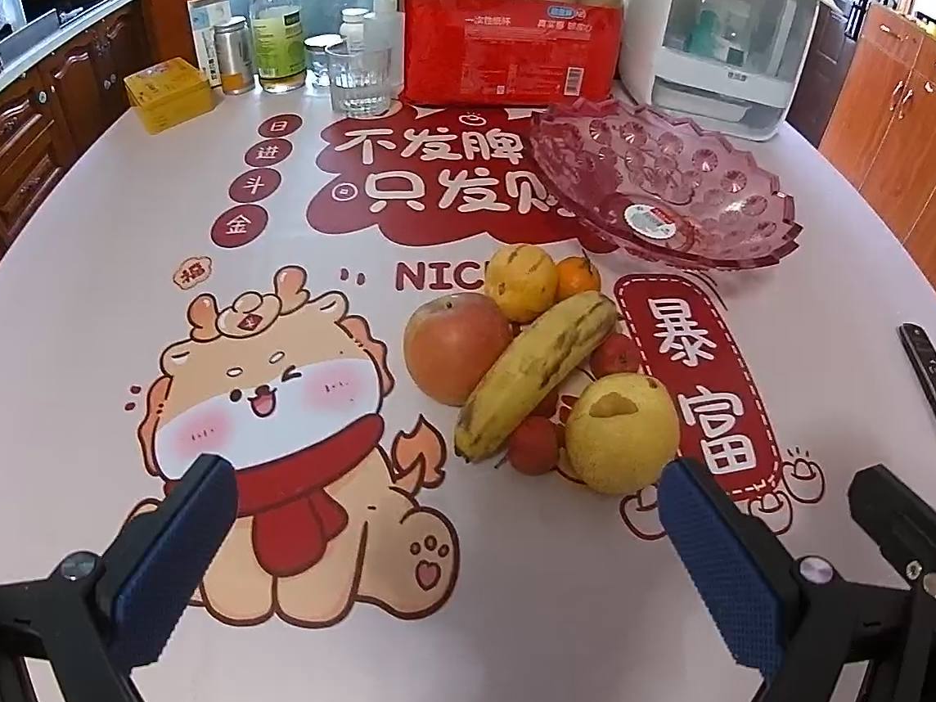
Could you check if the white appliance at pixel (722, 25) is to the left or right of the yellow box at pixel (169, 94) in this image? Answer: Right
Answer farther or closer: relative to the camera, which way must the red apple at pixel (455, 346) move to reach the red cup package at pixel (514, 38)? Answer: Farther
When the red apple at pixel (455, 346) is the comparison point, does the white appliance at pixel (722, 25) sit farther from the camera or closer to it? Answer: Farther
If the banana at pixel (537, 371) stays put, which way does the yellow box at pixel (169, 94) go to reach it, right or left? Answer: Right
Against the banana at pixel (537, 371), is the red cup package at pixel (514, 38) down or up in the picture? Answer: Up
